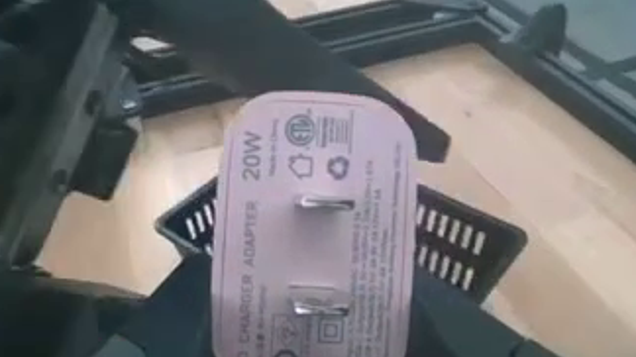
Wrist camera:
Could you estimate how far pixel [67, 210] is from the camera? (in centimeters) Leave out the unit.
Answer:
42
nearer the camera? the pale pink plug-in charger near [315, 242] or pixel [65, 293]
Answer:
pale pink plug-in charger near [315, 242]
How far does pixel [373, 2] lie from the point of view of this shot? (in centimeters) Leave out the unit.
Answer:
61
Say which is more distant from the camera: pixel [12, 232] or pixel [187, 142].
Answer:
pixel [187, 142]
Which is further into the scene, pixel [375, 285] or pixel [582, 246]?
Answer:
pixel [582, 246]
